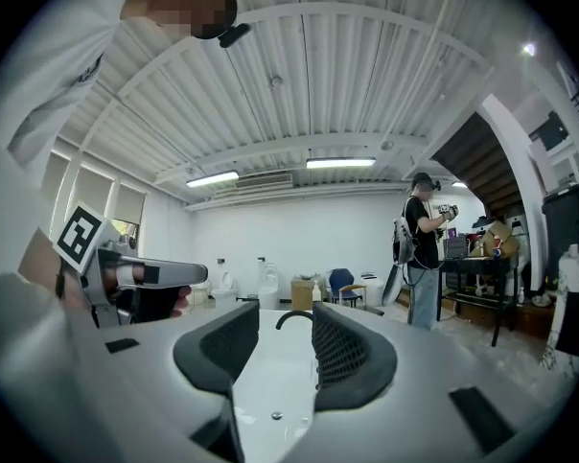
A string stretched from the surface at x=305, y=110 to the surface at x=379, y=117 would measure 107.2cm.
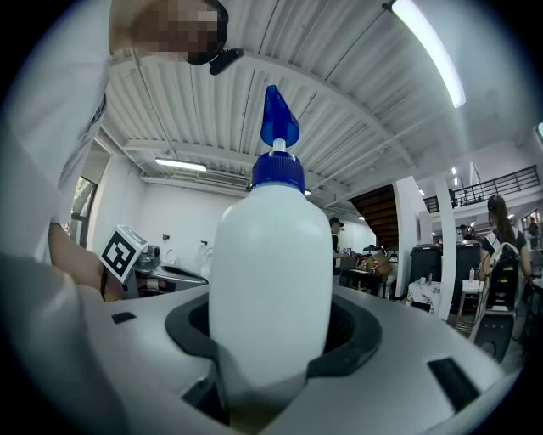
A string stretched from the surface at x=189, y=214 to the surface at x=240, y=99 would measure 313.4cm.
